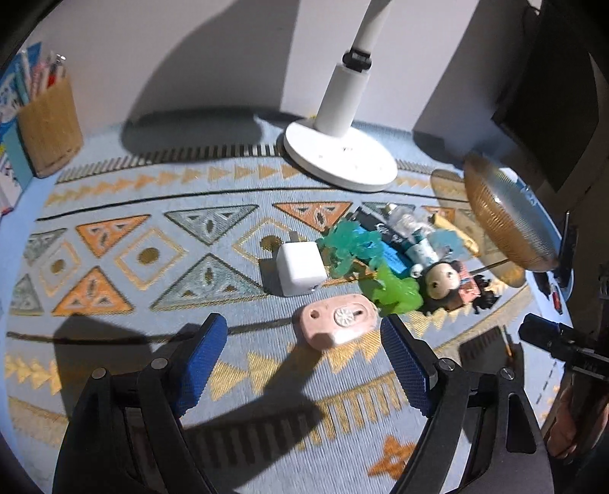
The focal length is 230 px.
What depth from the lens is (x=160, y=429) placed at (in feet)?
0.133

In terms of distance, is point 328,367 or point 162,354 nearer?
point 162,354

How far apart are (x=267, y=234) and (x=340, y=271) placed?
68 millimetres

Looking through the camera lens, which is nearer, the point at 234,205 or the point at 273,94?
the point at 234,205

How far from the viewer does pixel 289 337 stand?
0.149 m

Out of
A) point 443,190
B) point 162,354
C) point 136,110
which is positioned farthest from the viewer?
point 443,190

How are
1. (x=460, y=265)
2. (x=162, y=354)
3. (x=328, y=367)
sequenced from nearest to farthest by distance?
(x=162, y=354) < (x=328, y=367) < (x=460, y=265)

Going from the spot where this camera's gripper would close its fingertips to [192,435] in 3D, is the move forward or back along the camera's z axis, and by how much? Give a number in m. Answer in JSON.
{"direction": "back", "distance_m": 0.035}

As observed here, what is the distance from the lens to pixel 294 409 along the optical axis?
0.121 metres

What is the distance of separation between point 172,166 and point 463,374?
28.5 cm

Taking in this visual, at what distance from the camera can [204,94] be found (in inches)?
10.07

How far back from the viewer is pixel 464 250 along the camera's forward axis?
19.9 centimetres

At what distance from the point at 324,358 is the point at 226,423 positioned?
0.254 feet

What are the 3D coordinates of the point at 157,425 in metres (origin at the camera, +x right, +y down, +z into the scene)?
(-0.039, 0.047, 0.042)

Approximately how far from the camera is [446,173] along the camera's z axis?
388 millimetres

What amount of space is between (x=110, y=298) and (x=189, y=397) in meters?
0.118

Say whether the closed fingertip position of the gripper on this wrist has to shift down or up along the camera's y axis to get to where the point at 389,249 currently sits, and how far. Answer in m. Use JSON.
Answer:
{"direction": "up", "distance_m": 0.039}

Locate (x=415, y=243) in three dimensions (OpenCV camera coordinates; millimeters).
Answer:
(99, -10, 189)

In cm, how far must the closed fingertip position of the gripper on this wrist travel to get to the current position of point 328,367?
4.6

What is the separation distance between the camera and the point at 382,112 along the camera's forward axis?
0.349 meters

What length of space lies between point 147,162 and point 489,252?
48.1 centimetres

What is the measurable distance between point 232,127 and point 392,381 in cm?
33.8

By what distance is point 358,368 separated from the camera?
0.479 feet

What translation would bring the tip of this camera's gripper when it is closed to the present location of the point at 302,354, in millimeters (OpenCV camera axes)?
(0, 31, 13)

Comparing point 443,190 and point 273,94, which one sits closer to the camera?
point 273,94

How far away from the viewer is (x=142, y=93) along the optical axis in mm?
212

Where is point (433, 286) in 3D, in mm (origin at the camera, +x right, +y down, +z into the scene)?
(109, 27, 171)
